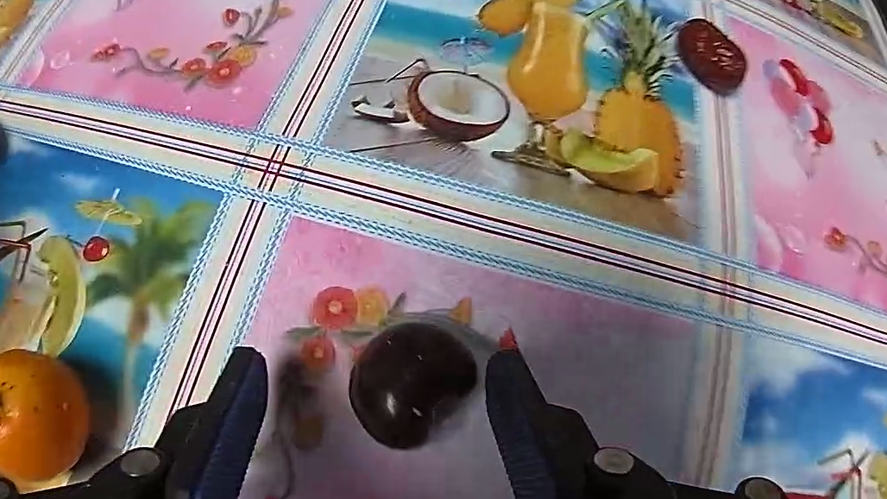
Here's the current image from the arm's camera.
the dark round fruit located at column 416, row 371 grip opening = 2.9 centimeters.
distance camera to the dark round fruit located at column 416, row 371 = 11.2 centimeters.
